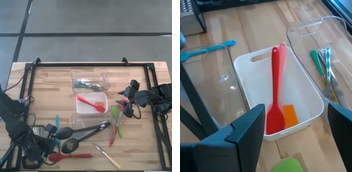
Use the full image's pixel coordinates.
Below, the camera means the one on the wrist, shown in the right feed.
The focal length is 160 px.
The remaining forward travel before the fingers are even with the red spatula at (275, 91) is 22.9cm.
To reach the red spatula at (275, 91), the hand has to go left.
